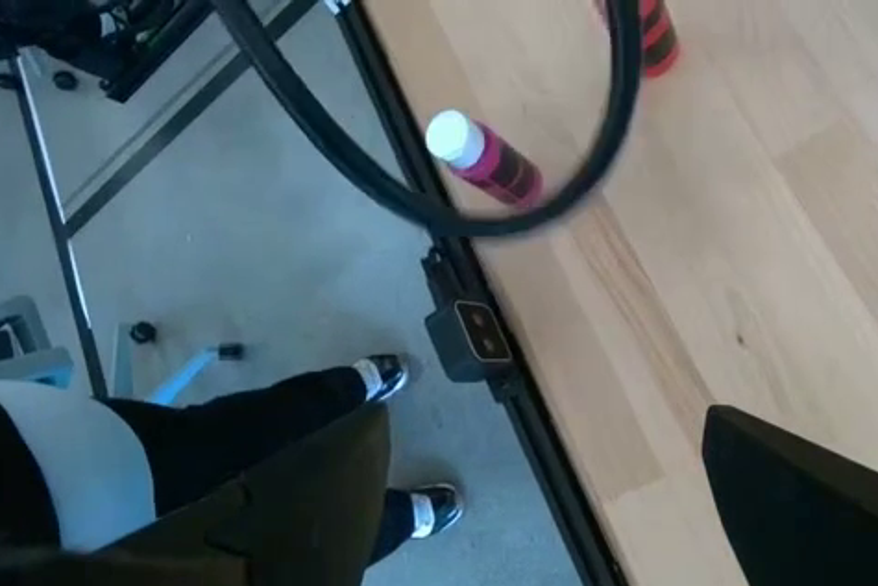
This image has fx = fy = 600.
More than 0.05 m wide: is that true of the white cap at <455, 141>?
No.
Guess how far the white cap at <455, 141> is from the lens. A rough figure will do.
About 33 cm.
